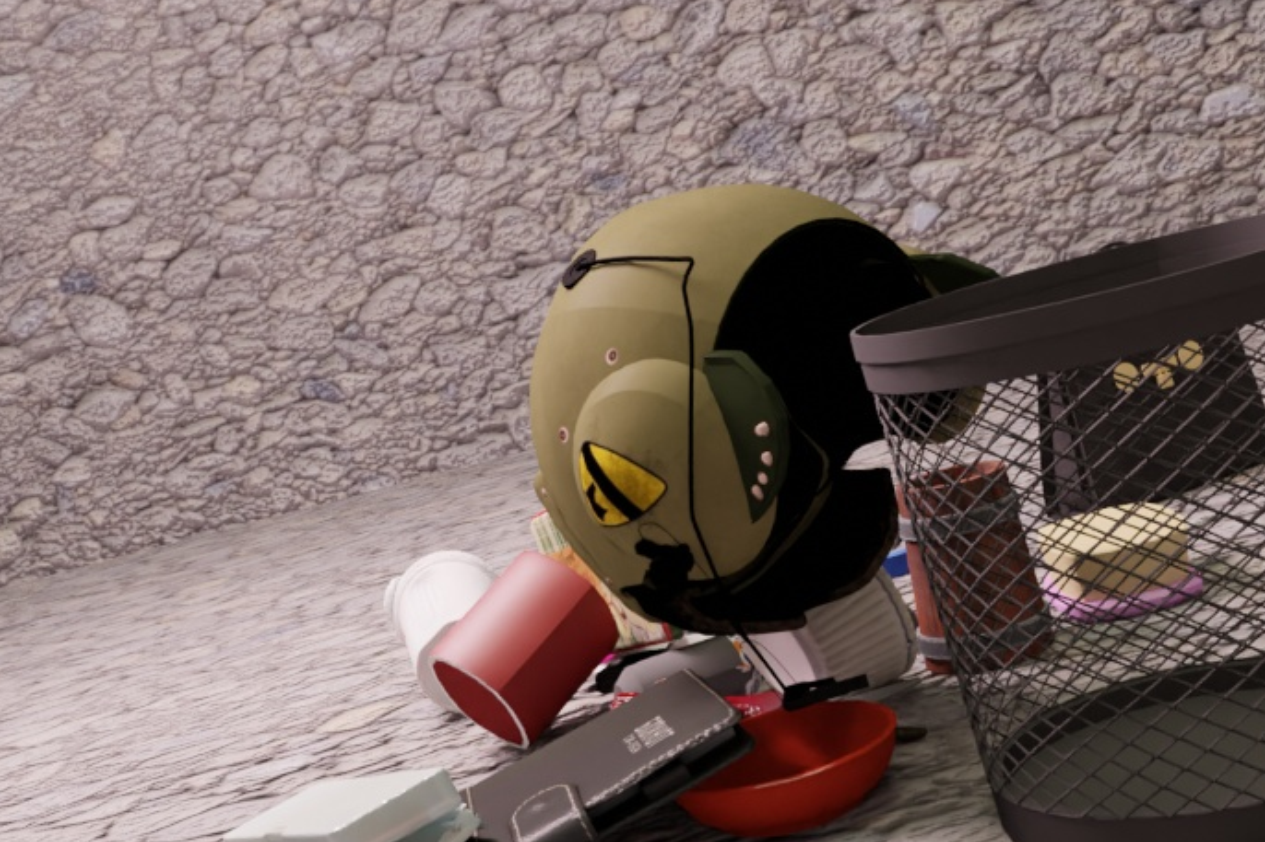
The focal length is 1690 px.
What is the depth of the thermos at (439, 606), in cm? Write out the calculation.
Edges: (471, 552), (431, 699)
Real span parallel to the image plane ~ 11.8 cm
Span in the image = sqrt((471 - 431)**2 + (699 - 552)**2) = 152 px
Depth = focal length * real span / span in the image = 1690 * 11.8 / 152 = 131.2 cm
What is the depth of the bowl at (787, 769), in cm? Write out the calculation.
Edges: (680, 796), (890, 764)
Real span parallel to the image plane ~ 10.6 cm
Span in the image = sqrt((890 - 680)**2 + (796 - 764)**2) = 212 px
Depth = focal length * real span / span in the image = 1690 * 10.6 / 212 = 84.5 cm
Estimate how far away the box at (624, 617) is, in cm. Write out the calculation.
Edges: (530, 521), (667, 647)
Real span parallel to the image plane ~ 12.4 cm
Span in the image = sqrt((667 - 530)**2 + (647 - 521)**2) = 186 px
Depth = focal length * real span / span in the image = 1690 * 12.4 / 186 = 112.7 cm
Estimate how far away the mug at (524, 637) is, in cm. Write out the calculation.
Edges: (584, 577), (466, 716)
Real span parallel to the image plane ~ 11.9 cm
Span in the image = sqrt((584 - 466)**2 + (716 - 577)**2) = 182 px
Depth = focal length * real span / span in the image = 1690 * 11.9 / 182 = 110.5 cm
